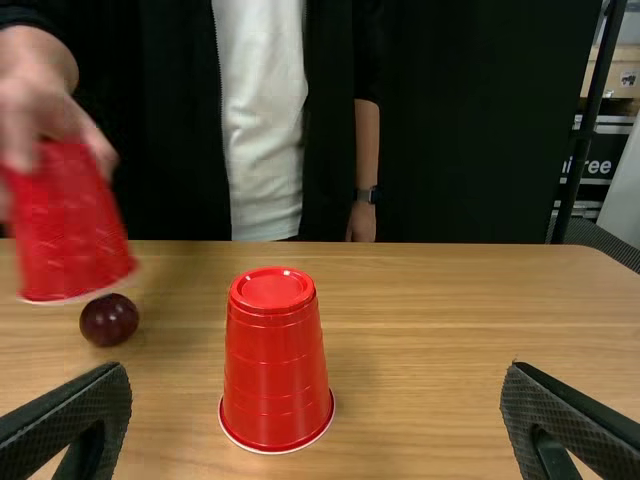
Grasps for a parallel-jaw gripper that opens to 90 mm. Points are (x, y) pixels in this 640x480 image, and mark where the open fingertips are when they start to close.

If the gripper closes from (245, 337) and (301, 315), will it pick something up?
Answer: No

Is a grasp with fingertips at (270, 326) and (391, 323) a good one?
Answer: No

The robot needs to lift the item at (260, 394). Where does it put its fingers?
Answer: [[210, 334], [334, 326]]

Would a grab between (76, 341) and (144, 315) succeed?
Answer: Yes

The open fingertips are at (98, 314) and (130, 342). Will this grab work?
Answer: Yes

